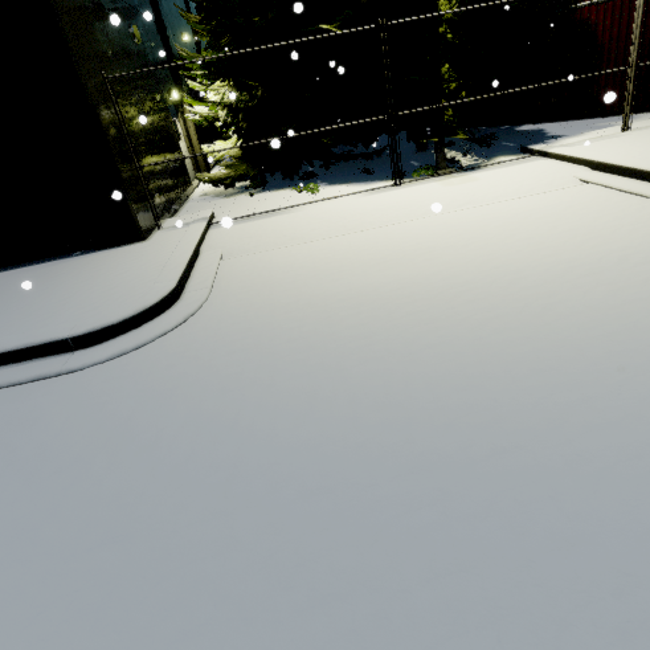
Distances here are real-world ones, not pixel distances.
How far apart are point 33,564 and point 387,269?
446 centimetres

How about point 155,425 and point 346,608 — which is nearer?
point 346,608

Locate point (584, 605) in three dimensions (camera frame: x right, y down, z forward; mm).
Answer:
(1171, 1257, 2020)

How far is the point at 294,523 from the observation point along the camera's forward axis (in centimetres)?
264

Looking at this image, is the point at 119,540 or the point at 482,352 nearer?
the point at 119,540

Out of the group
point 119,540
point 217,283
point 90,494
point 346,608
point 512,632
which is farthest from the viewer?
point 217,283

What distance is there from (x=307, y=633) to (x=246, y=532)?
677mm

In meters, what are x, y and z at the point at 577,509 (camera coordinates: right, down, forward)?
(1.38, 1.00, 2.40)

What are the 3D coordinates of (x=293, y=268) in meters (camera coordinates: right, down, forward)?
(-0.47, -0.86, 6.22)

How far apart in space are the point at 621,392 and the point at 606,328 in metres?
0.85

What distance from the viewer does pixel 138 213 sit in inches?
316

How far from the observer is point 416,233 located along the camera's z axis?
6.58 m

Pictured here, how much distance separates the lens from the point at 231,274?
6.45 meters

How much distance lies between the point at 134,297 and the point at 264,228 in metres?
3.10

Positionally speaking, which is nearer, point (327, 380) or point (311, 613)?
point (311, 613)

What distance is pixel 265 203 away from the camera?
984 cm

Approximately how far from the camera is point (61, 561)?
2.71 meters

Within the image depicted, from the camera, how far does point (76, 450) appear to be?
3573 millimetres

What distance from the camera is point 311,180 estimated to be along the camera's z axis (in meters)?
11.2

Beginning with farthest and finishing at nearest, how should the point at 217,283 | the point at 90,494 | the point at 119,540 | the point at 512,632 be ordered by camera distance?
the point at 217,283 → the point at 90,494 → the point at 119,540 → the point at 512,632

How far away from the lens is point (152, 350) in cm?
480

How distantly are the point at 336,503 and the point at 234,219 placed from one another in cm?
726

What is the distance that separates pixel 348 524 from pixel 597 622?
1.22m
